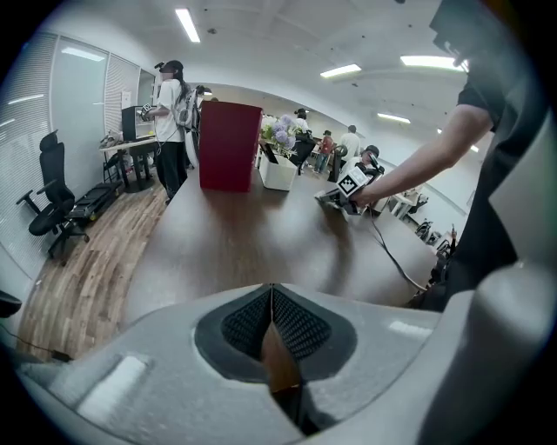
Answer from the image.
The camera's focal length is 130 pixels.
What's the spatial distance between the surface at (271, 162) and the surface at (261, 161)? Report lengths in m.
roughly 0.194 m

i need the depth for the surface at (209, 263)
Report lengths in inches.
The surface at (209, 263) sits about 8.3 in away.

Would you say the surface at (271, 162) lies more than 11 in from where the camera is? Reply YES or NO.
YES.

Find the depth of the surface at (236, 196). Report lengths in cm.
Looks like 41.9 cm.

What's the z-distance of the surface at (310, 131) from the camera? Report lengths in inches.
57.2 in or so.

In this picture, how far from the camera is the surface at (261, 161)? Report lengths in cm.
It's about 64.1 cm away.

